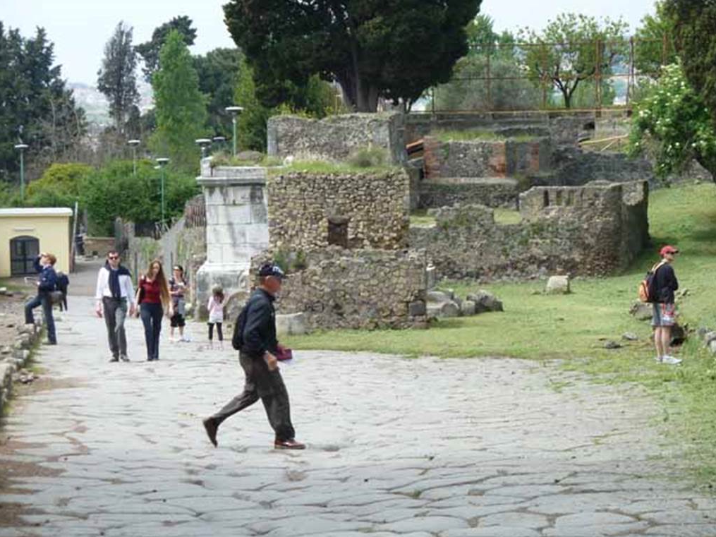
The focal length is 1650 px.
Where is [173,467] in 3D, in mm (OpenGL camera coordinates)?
(-1356, -1459, -12125)

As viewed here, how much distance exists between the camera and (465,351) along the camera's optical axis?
22828mm

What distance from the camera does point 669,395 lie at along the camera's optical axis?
1598cm

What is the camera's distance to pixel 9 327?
2966 cm

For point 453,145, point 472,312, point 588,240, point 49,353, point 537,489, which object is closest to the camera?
point 537,489

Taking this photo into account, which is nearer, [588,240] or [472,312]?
[472,312]

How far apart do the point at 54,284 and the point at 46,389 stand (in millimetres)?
7696

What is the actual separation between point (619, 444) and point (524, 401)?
159 inches

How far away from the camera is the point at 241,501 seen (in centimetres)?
1055

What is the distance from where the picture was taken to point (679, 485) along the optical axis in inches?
407

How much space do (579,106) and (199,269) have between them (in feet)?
135

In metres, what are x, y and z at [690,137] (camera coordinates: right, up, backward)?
(7.41, 2.92, -36.78)

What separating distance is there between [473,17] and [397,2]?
4.77 m

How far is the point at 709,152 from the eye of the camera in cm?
3566

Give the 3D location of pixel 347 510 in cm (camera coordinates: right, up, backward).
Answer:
(-6, -147, -1005)

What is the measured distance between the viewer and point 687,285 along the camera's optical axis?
2969cm

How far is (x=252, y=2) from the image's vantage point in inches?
1953

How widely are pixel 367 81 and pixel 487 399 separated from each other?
33.3m

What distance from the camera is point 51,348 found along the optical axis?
2405 centimetres

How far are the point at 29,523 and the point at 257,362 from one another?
3.62 m

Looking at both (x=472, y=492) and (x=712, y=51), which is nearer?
(x=472, y=492)

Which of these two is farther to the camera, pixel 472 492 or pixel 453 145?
pixel 453 145

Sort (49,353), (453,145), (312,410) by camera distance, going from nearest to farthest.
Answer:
(312,410), (49,353), (453,145)
